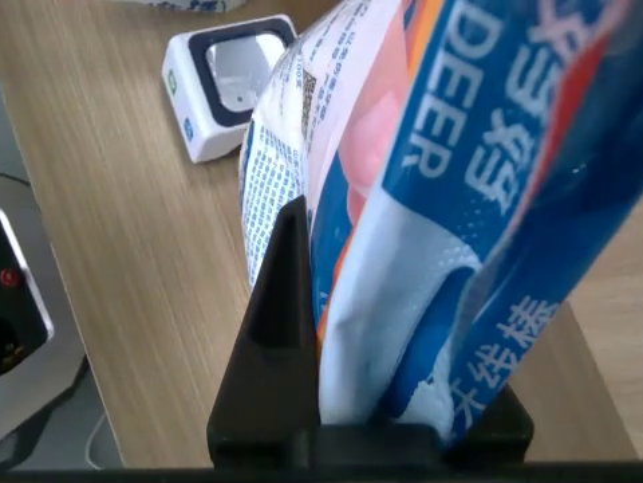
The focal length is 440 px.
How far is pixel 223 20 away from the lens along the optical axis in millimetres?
419

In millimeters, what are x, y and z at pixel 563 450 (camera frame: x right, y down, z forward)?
(241, 208, 448)

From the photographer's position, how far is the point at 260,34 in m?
0.357

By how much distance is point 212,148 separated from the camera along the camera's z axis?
13.90 inches

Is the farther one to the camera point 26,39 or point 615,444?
point 615,444

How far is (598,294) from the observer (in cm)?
44.1

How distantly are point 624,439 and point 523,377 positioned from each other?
0.123 m

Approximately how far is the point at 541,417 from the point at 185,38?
48.0 centimetres

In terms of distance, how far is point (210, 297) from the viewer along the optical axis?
13.65 inches

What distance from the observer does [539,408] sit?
450 mm

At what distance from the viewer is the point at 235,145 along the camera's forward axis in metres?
0.366

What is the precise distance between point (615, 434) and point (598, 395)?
0.135ft

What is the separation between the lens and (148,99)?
0.363 meters

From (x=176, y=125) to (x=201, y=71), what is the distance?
0.183 ft

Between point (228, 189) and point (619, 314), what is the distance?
15.12 inches

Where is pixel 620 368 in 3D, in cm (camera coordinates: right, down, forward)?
(29.3, 12.4, 44.2)

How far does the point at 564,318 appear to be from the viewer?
1.581 ft

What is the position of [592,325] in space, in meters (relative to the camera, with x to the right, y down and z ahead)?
(0.273, 0.085, 0.455)

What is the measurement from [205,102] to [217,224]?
98mm
